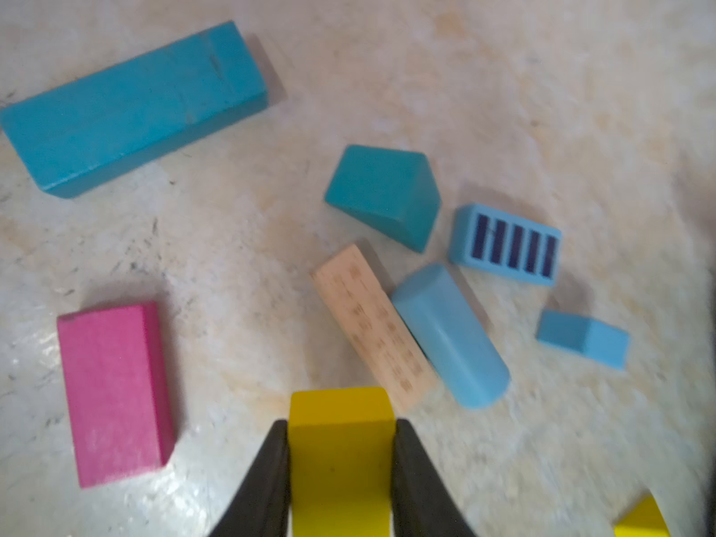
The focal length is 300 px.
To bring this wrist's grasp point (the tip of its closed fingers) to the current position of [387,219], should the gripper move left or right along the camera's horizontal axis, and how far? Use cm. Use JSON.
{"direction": "right", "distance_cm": 1.8}

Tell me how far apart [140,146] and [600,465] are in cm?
29.8

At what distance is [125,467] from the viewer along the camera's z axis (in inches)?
4.21

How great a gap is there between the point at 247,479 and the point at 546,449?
19.0cm

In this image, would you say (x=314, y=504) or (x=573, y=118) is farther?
(x=573, y=118)

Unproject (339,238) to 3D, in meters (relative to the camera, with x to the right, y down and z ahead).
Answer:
(-0.009, -0.014, 0.146)

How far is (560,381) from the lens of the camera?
0.19 m

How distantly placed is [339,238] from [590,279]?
0.16 metres

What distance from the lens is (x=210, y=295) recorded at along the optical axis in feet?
0.42

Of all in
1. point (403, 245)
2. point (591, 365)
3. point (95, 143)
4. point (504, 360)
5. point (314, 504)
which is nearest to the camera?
point (314, 504)

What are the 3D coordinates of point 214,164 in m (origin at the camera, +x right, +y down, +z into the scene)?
(-0.063, -0.043, 0.128)

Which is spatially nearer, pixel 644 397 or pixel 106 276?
pixel 106 276

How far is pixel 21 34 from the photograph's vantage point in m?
0.11

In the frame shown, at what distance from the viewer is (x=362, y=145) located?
15.0cm

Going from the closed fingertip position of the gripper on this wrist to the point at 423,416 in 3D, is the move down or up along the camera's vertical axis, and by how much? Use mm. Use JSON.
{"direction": "down", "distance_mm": 23}

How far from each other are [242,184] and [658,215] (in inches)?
10.48

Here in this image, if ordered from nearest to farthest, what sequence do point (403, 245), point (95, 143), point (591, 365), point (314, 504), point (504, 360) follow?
point (314, 504) < point (95, 143) < point (403, 245) < point (504, 360) < point (591, 365)

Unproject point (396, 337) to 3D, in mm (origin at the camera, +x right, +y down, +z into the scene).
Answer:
(17, 29, 141)

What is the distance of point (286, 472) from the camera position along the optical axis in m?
0.08

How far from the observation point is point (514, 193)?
7.03 inches

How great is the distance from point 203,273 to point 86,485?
0.08m

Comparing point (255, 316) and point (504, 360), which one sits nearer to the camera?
point (255, 316)

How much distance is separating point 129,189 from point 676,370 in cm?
34.4

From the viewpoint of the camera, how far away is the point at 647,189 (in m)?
0.21

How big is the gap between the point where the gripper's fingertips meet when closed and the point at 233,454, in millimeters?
69

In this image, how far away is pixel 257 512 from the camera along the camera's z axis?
2.37 inches

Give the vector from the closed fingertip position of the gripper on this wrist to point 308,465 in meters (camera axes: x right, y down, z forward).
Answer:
(-0.007, 0.000, -0.016)
